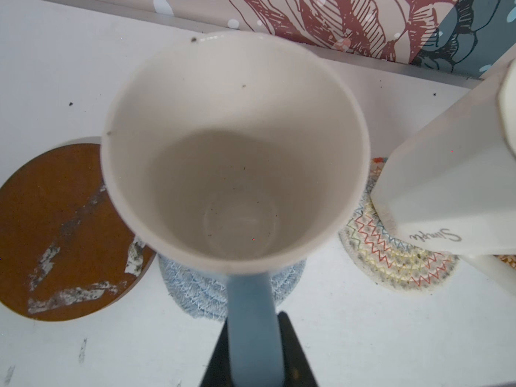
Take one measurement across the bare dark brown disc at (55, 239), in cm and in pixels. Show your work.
Real size ≈ 10.5 cm
Opposite edges: (20, 168), (92, 312)
Size in the image = √((92 − 20)² + (312 − 168)²) = 161 px
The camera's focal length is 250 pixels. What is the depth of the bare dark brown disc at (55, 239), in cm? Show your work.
Depth = focal length × real size / size in the image = 250 × 10.5 / 161 = 16.3 cm
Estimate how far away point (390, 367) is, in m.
0.176
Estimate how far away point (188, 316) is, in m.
0.169
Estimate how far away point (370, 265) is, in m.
0.189
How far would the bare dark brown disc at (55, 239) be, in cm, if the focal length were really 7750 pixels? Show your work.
Depth = focal length × real size / size in the image = 7750 × 10.5 / 161 = 505.4 cm
